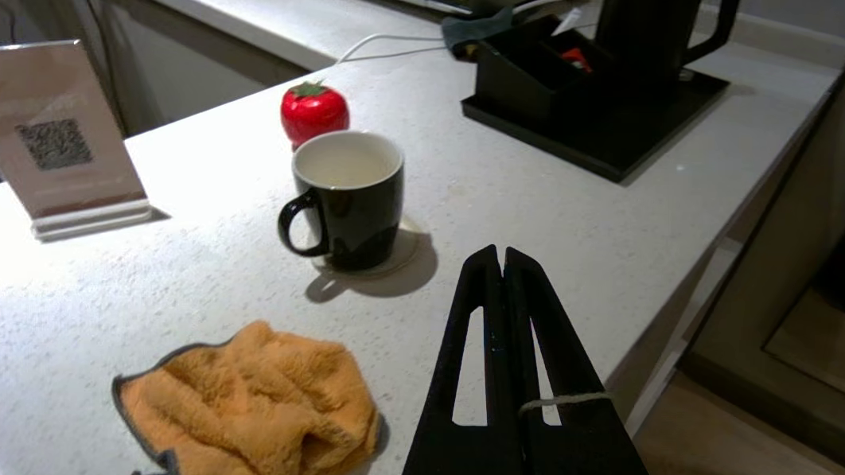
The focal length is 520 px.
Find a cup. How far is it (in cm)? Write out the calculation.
Pixel: (348, 161)
Edges: (329, 263), (359, 132)
Span in the image = √((359 - 329)² + (263 - 132)²) = 134 px
Real span ≈ 11.6 cm
Depth = focal length × real span / span in the image = 520 × 11.6 / 134 = 45.0 cm
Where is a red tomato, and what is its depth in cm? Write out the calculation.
Pixel: (313, 110)
Edges: (281, 122), (343, 98)
Span in the image = √((343 - 281)² + (122 - 98)²) = 66 px
Real span ≈ 7.2 cm
Depth = focal length × real span / span in the image = 520 × 7.2 / 66 = 56.7 cm
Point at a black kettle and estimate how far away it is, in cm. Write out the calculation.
Pixel: (644, 26)
Edges: (597, 42), (725, 42)
Span in the image = 725 - 597 = 128 px
Real span ≈ 18.2 cm
Depth = focal length × real span / span in the image = 520 × 18.2 / 128 = 73.9 cm
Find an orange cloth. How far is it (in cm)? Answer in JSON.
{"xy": [255, 404], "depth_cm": 32.4}
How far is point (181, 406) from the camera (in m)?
0.328
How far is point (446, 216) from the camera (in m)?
0.526
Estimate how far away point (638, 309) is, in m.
0.450
